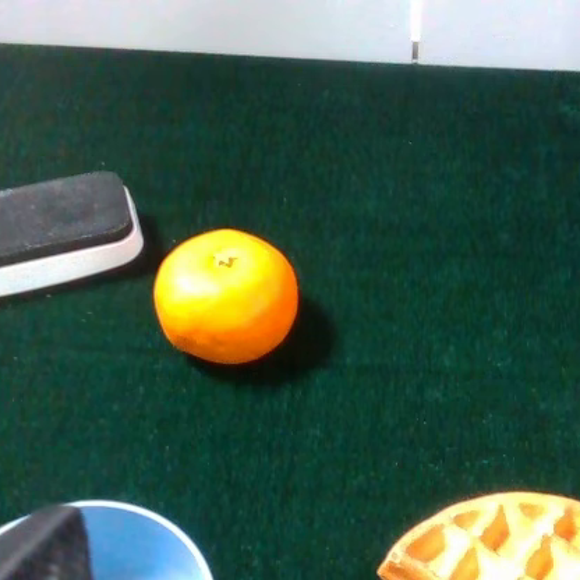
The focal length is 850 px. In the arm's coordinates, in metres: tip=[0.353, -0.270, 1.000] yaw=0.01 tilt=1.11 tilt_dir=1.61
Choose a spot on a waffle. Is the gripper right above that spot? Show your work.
Waffle: pixel (510, 568)
Spot straight below the gripper: below the picture
Error right in the picture ~ 0.042 m
Error up in the picture ~ 0.106 m
Picture right, in the arm's axes = (cos(yaw), sin(yaw)) = (cos(0.01), sin(0.01)) = (1.000, 0.010)
Picture up, in the arm's axes = (-sin(yaw), cos(yaw)) = (-0.010, 1.000)
Move = error right * picture right + error up * picture up = 0.042 * (1.000, 0.010) + 0.106 * (-0.010, 1.000) = (0.041, 0.106) m
Target = tip + move = (0.353, -0.270) + (0.041, 0.106) = (0.394, -0.164) m
Distance to move = sqrt(0.041**2 + 0.106**2) = 0.114 m
Lined up (within 0.02 m)? 0.114 >= 0.02, so no
